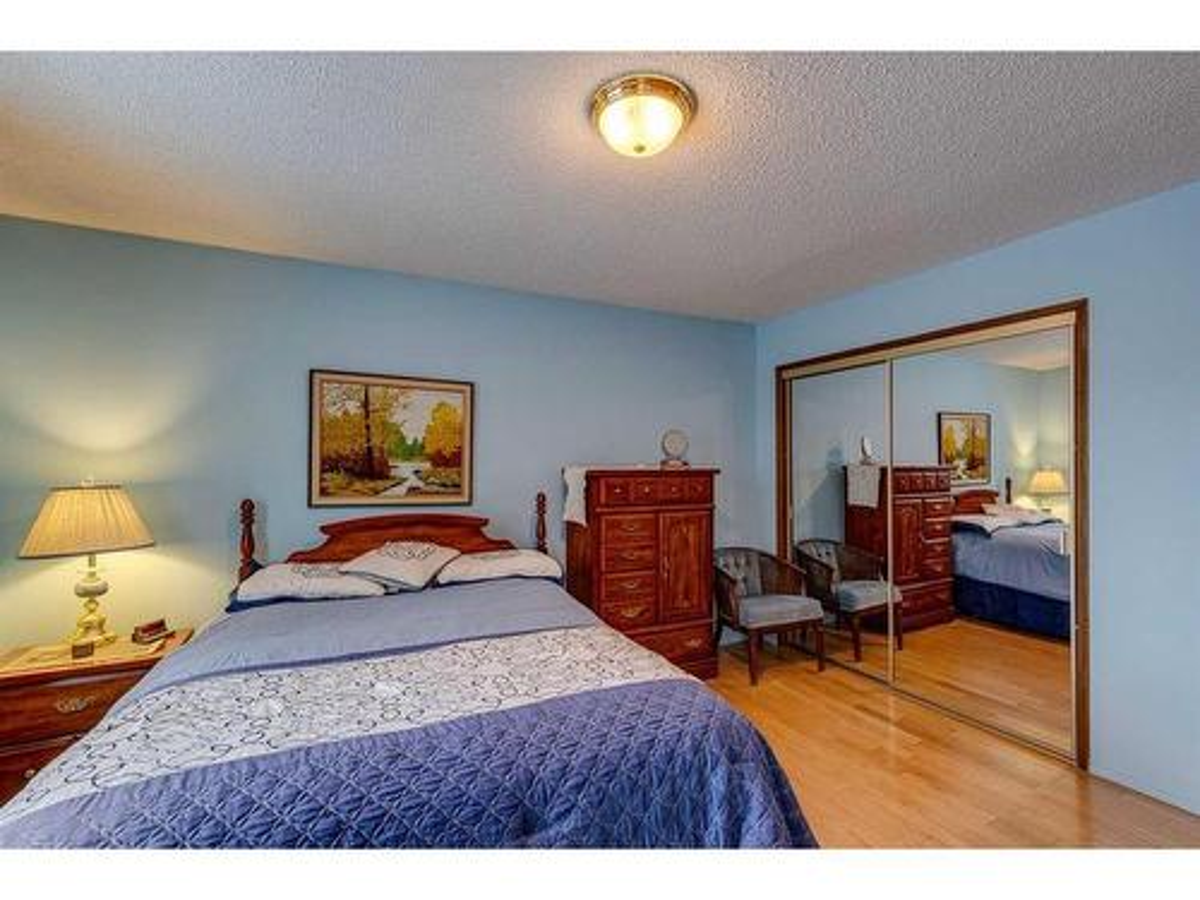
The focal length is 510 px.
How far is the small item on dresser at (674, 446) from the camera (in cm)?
362.7
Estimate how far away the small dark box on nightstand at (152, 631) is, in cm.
229.9
